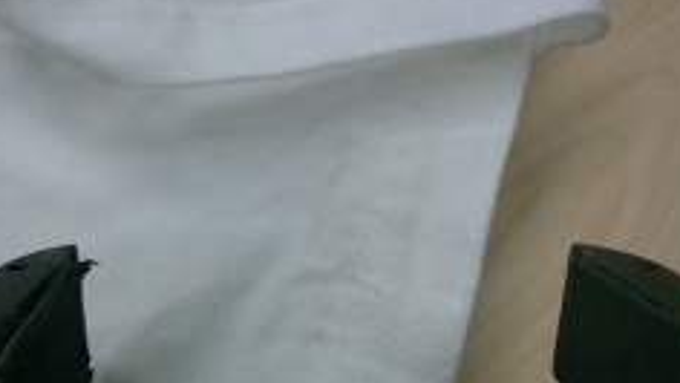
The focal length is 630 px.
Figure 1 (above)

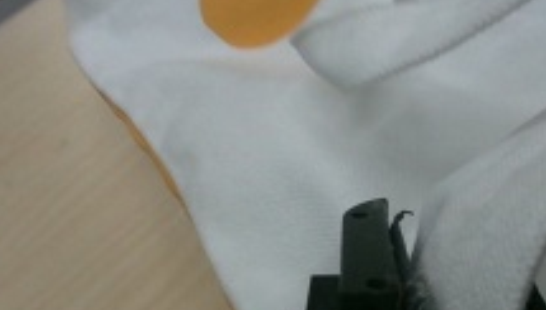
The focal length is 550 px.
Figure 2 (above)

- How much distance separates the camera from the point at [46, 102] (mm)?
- I'd estimate 323 mm.
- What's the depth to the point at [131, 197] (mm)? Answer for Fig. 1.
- 151 mm from the camera.
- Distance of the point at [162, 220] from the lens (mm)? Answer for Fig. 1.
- That's 145 mm.
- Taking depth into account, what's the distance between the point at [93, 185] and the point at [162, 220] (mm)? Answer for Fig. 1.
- Roughly 23 mm.
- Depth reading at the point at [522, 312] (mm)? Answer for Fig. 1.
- Estimated at 144 mm.
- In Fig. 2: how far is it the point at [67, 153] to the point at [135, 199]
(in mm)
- That's roughly 61 mm.
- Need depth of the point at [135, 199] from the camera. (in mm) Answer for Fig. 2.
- The camera is 244 mm from the point at [135, 199].
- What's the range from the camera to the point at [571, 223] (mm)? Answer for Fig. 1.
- Somewhere near 157 mm.
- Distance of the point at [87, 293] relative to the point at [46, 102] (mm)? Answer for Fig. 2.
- Straight line: 138 mm.
